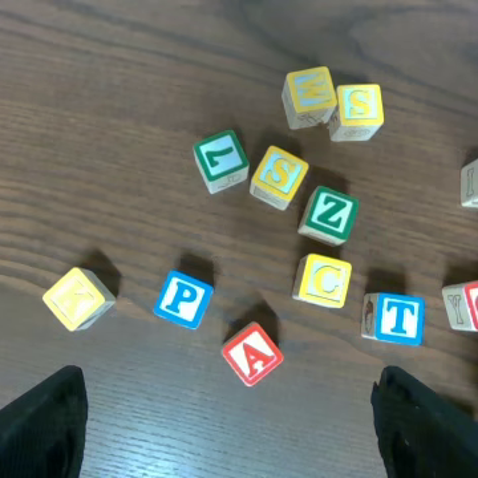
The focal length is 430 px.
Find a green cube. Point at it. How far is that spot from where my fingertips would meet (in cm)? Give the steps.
Where the fingertips would meet: at (222, 392), depth ≈ 9.5 cm
Green cube: at (327, 221), depth ≈ 28.6 cm
Forward = object depth - fingertip depth = 28.6 - 9.5 = 19.1 cm
Right of the fingertips ≈ 6.8 cm
Down from the fingertips ≈ -4.6 cm
Distance = sqrt(forward^2 + right^2 + down^2) = sqrt(19.1^2 + 6.8^2 + (-4.6)^2) = 20.8 cm
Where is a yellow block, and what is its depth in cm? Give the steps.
Pixel: (360, 97)
Edge pixels: (339, 106), (381, 104)
Span in pixels = sqrt((381 - 339)^2 + (106 - 104)^2) = 42 px
Real span ≈ 2.9 cm
Depth = focal length * real span / span in pixels = 430 * 2.9 / 42 = 29.7 cm
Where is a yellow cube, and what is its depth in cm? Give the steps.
Pixel: (280, 173)
Edge pixels: (258, 168), (297, 188)
Span in pixels = sqrt((297 - 258)^2 + (188 - 168)^2) = 44 px
Real span ≈ 2.9 cm
Depth = focal length * real span / span in pixels = 430 * 2.9 / 44 = 28.3 cm
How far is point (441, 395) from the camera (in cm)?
29.7
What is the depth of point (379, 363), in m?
0.301
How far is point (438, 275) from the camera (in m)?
0.310
